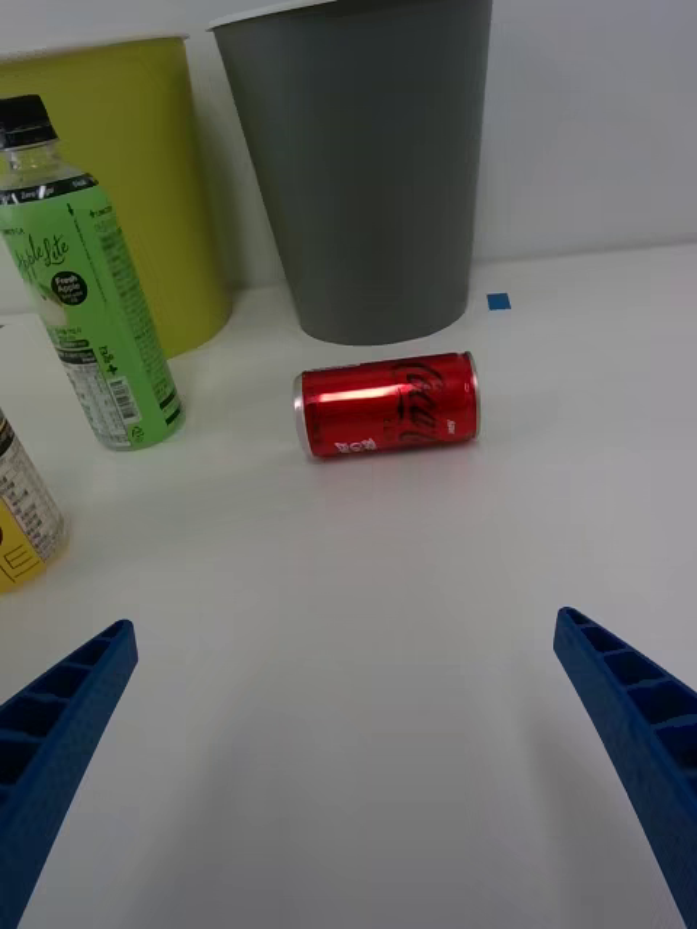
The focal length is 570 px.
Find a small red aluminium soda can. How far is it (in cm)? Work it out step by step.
Pixel: (429, 398)
Endpoints: (297, 416), (479, 394)
Apparent size = √((479 - 297)² + (416 - 394)²) = 183 px
True size ≈ 10.3 cm
Depth = focal length · true size / apparent size = 570 · 10.3 / 183 = 32.1 cm
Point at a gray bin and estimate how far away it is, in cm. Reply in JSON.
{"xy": [363, 150], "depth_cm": 37.9}
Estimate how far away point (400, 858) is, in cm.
17.9
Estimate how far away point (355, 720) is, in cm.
21.8
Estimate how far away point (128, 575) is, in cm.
29.6
